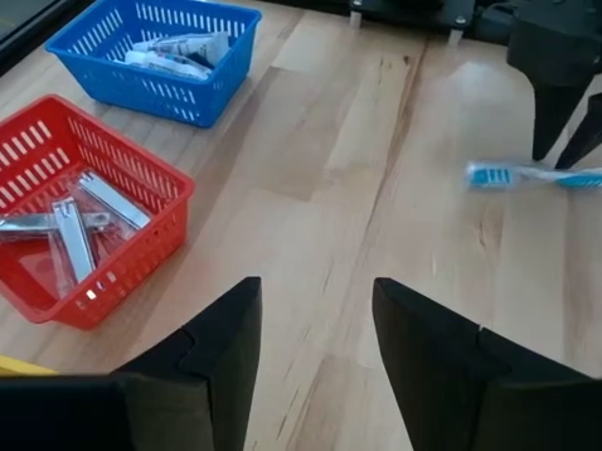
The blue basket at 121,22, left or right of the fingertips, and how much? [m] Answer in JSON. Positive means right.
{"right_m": -0.168}
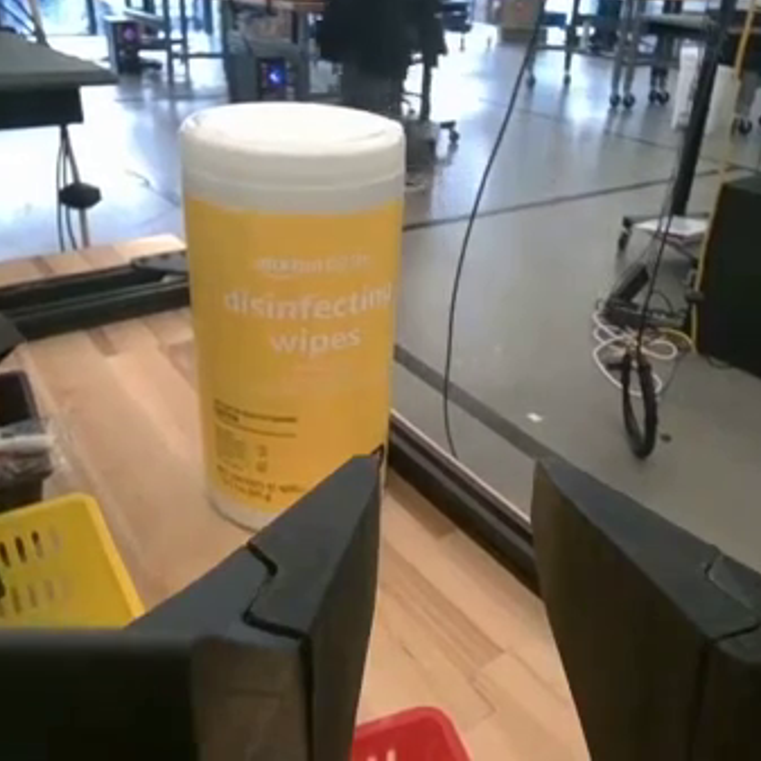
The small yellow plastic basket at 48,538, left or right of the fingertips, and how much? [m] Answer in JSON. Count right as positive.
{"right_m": -0.175}
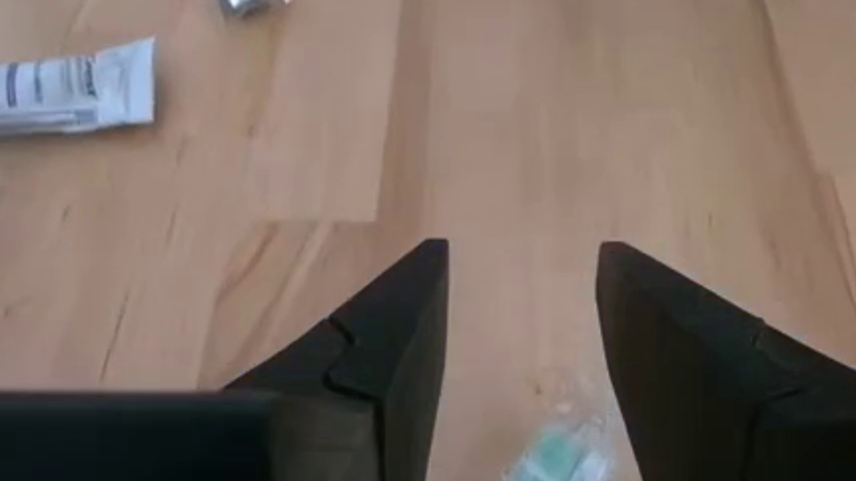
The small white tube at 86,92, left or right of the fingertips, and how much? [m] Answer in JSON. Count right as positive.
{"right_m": -0.149}
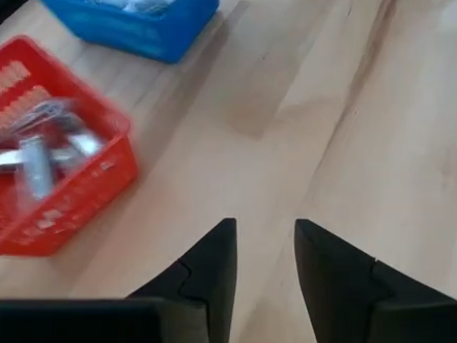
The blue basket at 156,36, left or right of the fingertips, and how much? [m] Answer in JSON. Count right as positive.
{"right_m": -0.076}
